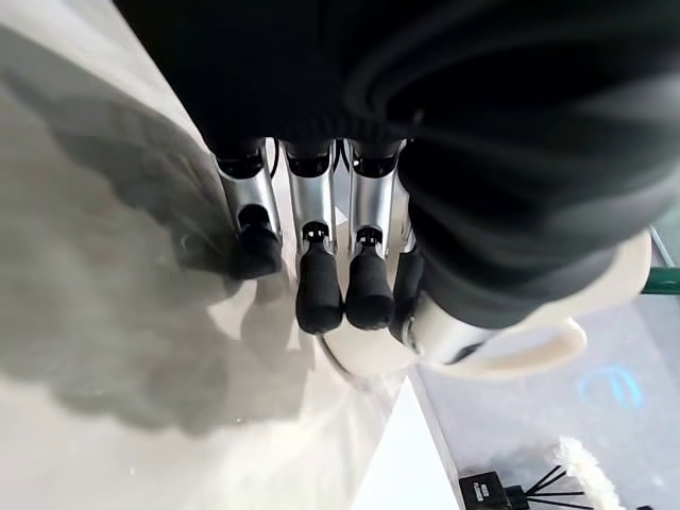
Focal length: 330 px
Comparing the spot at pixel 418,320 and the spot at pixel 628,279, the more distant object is the spot at pixel 628,279.
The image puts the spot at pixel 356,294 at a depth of 12.8 cm.
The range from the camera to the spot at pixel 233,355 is 10.7 cm.
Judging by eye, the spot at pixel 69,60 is 9.1 cm from the camera.
